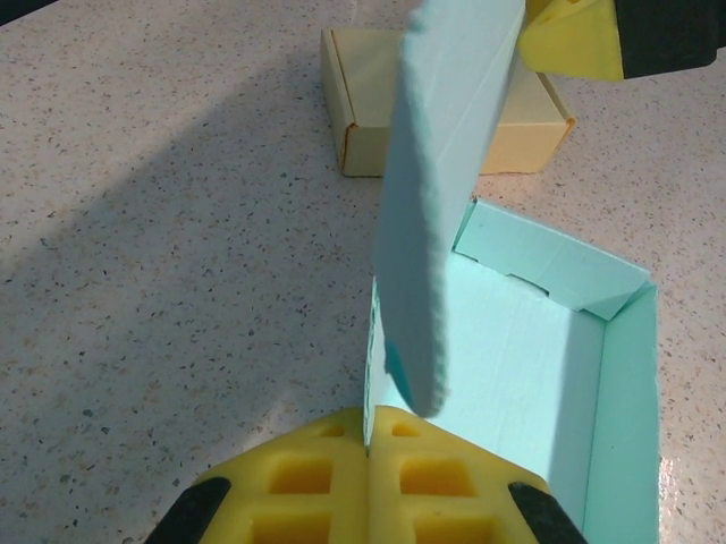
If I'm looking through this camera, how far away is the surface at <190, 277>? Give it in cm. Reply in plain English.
The surface at <190, 277> has a depth from the camera of 23.9 cm.

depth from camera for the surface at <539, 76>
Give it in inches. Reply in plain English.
The surface at <539, 76> has a depth from the camera of 12.1 in.

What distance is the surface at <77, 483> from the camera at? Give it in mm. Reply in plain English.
From the lens, the surface at <77, 483> is about 183 mm away.

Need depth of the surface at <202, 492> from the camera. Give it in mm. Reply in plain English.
Measured from the camera, the surface at <202, 492> is 61 mm away.

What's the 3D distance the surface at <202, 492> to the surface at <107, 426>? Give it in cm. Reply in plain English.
The distance from the surface at <202, 492> to the surface at <107, 426> is 16.8 cm.

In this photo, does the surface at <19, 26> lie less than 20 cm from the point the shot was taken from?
Nope

